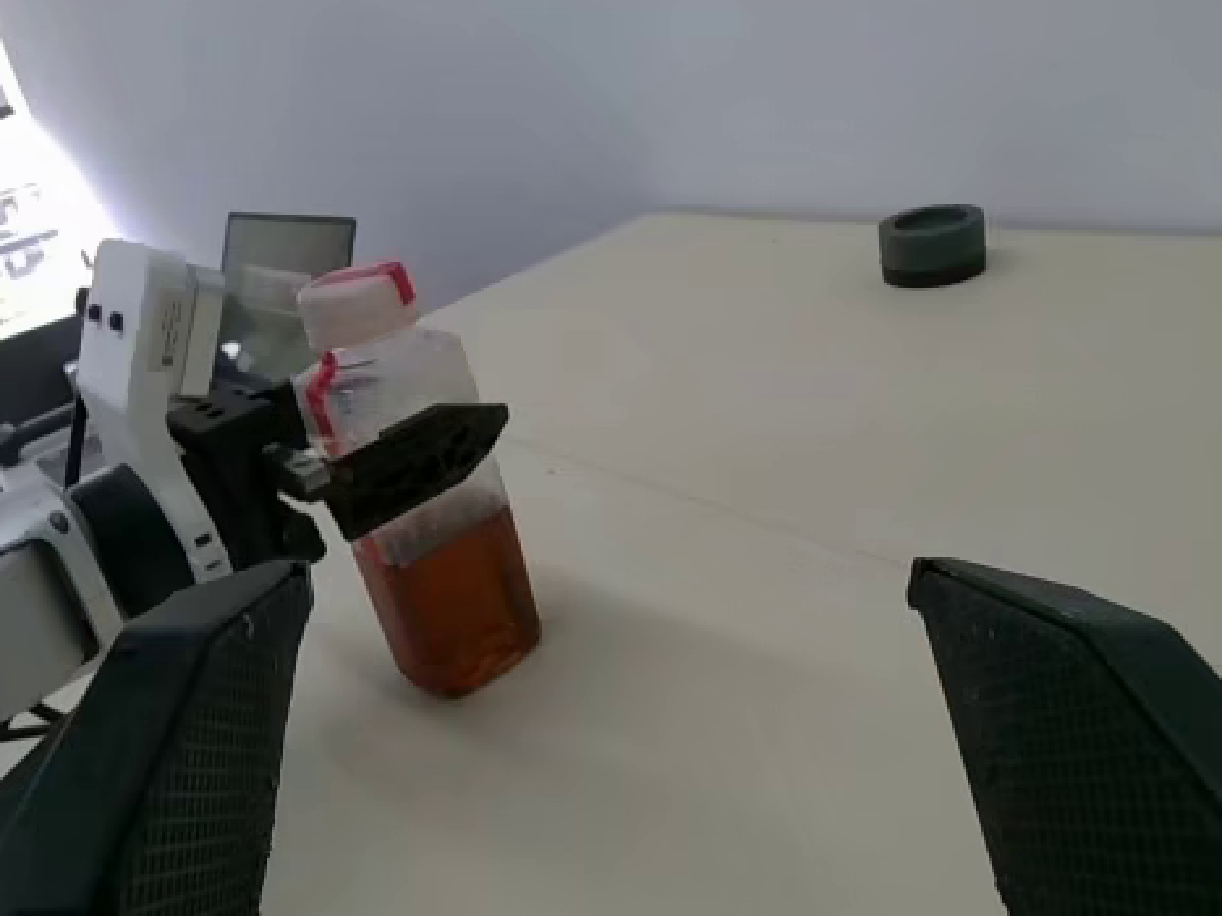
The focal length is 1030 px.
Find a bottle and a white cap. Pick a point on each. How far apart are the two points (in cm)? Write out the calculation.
Bottle: at (443, 574), depth ≈ 37.4 cm
White cap: at (359, 302), depth ≈ 33.4 cm
Difference in the image plane ≈ 9.5 cm
Depth difference = 37.4 − 33.4 = 4.0 cm
Straight-line distance = √(difference in the image plane² + depth difference²) = √(9.5² + 4.0²) = 10.3 cm
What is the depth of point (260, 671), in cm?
8.5
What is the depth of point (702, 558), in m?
0.439
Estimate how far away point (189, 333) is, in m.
0.299
